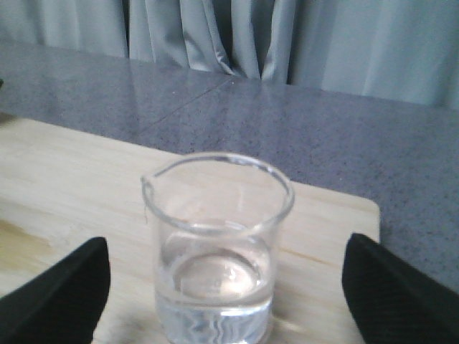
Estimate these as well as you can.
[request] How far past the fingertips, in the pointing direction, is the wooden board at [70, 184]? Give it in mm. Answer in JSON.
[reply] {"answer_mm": 104}
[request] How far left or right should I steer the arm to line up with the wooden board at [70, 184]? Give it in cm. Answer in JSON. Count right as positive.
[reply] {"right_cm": -9.9}
